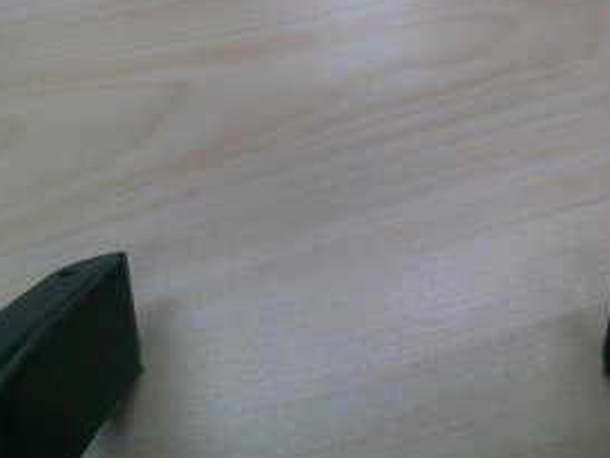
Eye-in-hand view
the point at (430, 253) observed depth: 115 millimeters
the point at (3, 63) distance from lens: 144 millimeters
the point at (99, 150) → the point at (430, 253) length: 89 millimeters
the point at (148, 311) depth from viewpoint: 113 millimeters
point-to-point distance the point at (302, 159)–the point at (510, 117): 57 millimeters
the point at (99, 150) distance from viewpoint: 129 millimeters
